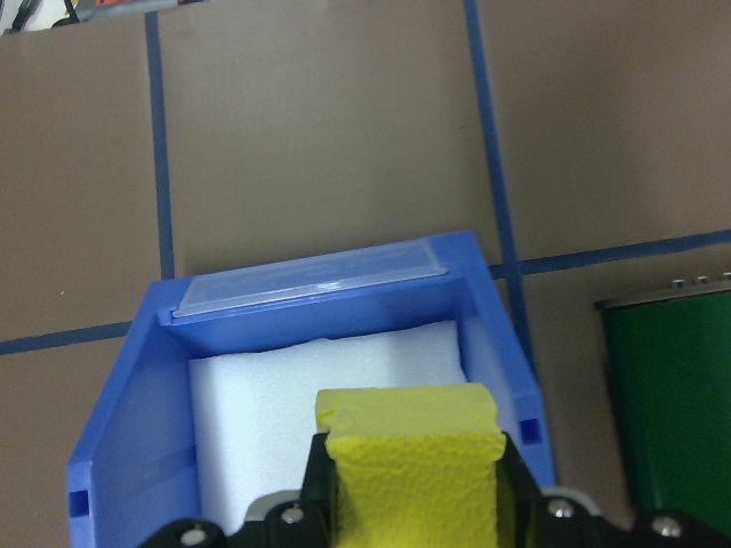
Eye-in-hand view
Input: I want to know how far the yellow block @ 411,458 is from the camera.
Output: 13.8 centimetres
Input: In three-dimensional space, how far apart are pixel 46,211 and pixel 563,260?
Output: 37.6 centimetres
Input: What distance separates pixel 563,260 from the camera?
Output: 36.1 centimetres
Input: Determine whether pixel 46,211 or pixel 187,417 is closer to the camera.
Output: Pixel 187,417
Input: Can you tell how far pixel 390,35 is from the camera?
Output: 39.3 centimetres
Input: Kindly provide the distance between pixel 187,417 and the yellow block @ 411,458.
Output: 22.8 centimetres
